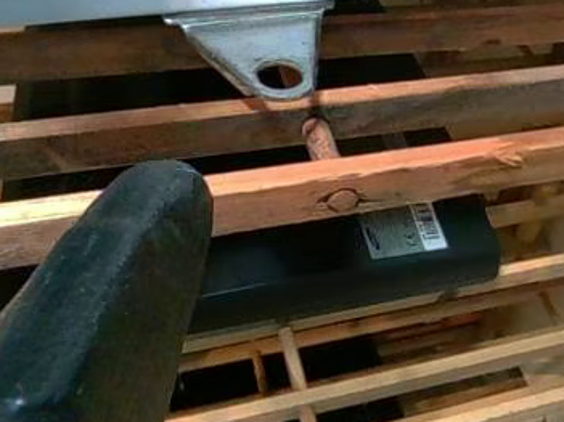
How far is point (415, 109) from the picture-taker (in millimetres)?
184

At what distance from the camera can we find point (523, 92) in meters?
0.188

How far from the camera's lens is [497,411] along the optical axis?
12.46 inches

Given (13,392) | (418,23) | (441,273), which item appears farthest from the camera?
(441,273)

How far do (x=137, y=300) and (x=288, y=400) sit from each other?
25.8 cm

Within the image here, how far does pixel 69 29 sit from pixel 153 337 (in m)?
0.137

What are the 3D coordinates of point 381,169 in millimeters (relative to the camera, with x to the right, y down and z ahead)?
(25, -11, 161)

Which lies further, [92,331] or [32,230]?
[32,230]

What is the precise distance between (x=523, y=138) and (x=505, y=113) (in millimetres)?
24

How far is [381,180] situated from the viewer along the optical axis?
162mm

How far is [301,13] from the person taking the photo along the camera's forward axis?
0.190 m

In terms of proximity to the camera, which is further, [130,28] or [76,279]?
[130,28]

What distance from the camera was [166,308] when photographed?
0.084 meters

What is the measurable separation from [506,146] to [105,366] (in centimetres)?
13.1

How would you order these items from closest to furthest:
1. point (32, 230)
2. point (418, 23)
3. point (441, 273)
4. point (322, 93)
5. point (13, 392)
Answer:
1. point (13, 392)
2. point (32, 230)
3. point (322, 93)
4. point (418, 23)
5. point (441, 273)

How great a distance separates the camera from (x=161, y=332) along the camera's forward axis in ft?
0.273

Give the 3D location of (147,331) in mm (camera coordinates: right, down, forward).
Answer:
(-15, 13, 77)

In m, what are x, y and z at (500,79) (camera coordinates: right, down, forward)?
(0.066, -0.039, 0.186)

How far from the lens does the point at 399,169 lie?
6.36 inches

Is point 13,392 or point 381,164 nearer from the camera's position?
point 13,392

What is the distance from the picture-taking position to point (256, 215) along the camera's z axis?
0.161 metres

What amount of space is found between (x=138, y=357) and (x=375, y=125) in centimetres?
12.4

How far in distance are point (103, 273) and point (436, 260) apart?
0.909ft
